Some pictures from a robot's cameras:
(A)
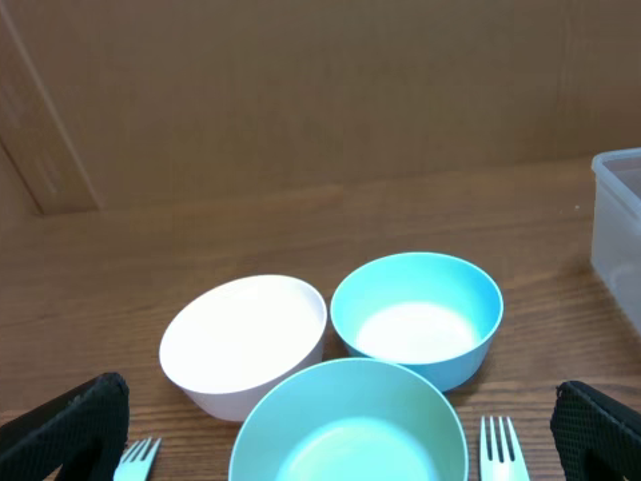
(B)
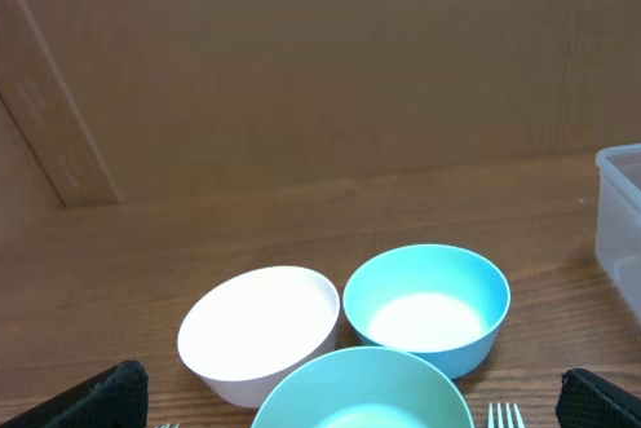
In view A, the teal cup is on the right.
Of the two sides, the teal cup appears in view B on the right.
